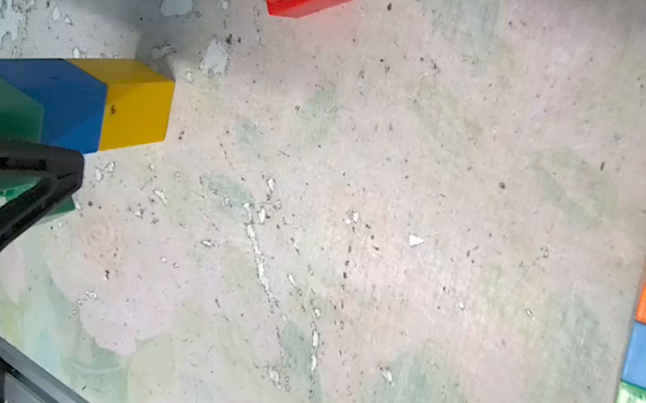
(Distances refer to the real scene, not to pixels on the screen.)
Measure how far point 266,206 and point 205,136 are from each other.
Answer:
About 4.8 centimetres apart.
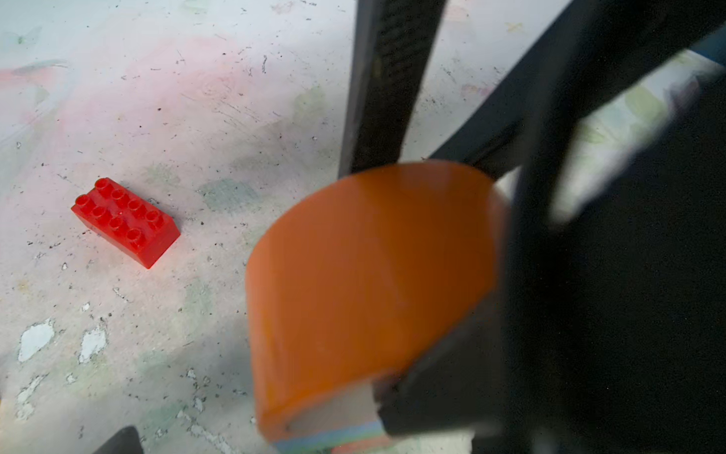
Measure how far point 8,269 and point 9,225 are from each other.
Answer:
About 3.6 centimetres apart.
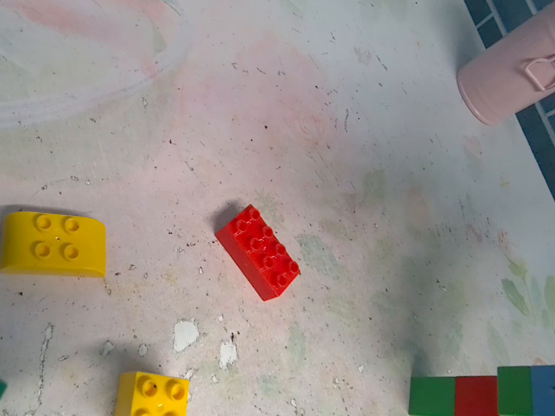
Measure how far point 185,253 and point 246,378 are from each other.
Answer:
About 9.5 centimetres apart.
